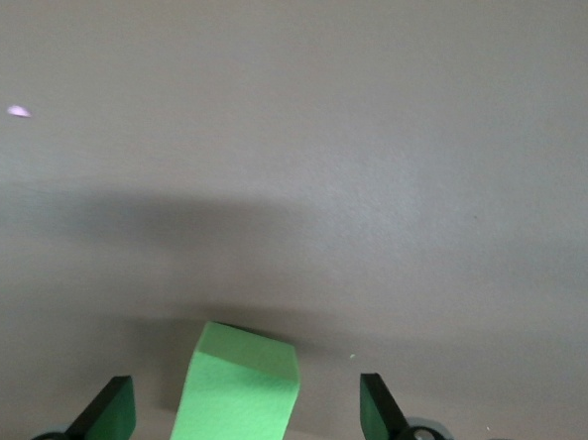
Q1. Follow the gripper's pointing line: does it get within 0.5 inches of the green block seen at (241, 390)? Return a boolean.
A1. false

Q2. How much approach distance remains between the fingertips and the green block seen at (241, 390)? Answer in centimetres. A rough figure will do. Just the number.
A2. 3

